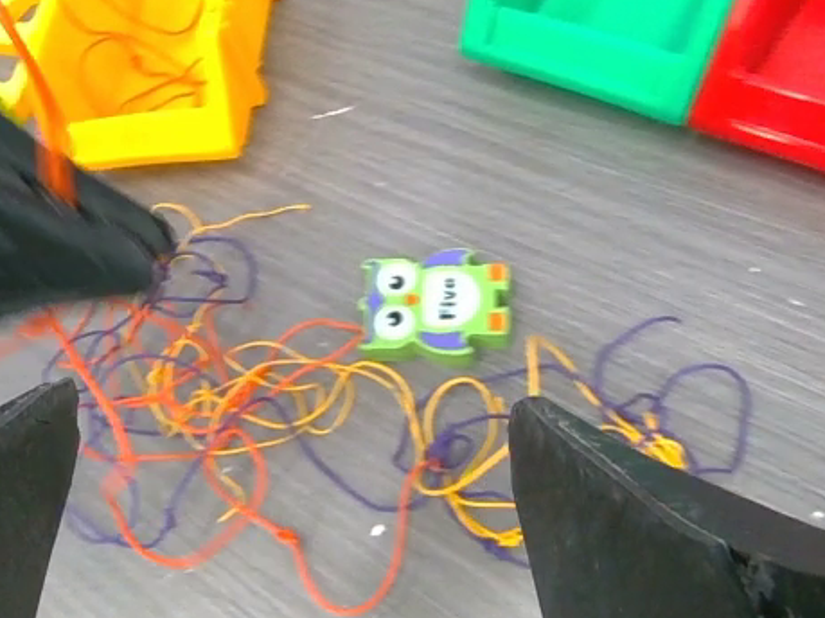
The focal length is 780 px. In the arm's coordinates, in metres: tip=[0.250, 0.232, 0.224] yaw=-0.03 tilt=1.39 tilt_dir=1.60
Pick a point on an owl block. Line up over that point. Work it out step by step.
Owl block: at (435, 309)
Going straight down, the gripper lands at: (447, 591)
Error right in the image ≈ 0.007 m
Error up in the image ≈ 0.121 m
Image right, in the arm's axes = (cos(yaw), sin(yaw)) = (cos(-0.03), sin(-0.03)) = (1.000, -0.030)
Image up, in the arm's axes = (-sin(yaw), cos(yaw)) = (0.030, 1.000)
Move = error right × image right + error up × image up = 0.007 × (1.000, -0.030) + 0.121 × (0.030, 1.000) = (0.011, 0.121) m
Goal = tip + move = (0.250, 0.232) + (0.011, 0.121) = (0.261, 0.353) m
Length of the move = √(0.011² + 0.121²) = 0.121 m
Lined up before moving (within 0.02 m)? 0.121 ≥ 0.02, so no
